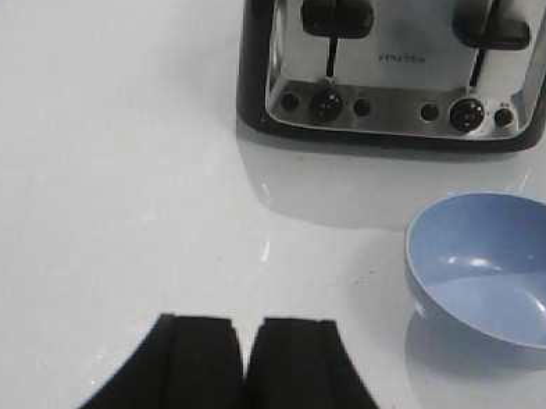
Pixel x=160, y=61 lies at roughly 71.4 centimeters from the camera.
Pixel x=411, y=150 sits 61.3 centimeters from the camera.
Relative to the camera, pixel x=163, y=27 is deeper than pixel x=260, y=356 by 67.0 centimeters.
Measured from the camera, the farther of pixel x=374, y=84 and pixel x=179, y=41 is pixel x=179, y=41.
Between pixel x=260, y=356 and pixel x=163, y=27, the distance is 71.7 centimeters.
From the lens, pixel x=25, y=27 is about 75.5 centimeters away.
